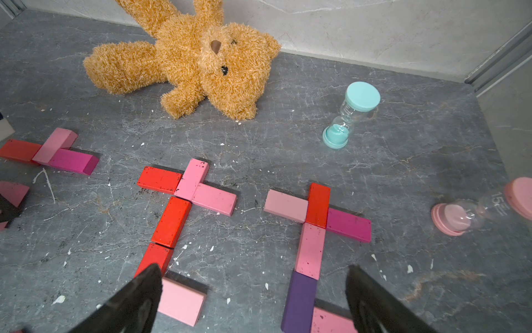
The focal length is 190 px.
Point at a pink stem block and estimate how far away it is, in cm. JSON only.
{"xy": [209, 198], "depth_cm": 27.2}
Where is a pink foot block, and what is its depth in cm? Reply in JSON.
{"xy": [283, 205], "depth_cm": 26.9}
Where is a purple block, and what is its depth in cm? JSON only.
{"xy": [294, 305], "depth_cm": 21.9}
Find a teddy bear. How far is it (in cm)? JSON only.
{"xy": [211, 58], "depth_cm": 27.6}
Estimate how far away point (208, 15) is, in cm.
30.6
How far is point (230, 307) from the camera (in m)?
0.230
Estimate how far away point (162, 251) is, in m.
0.240
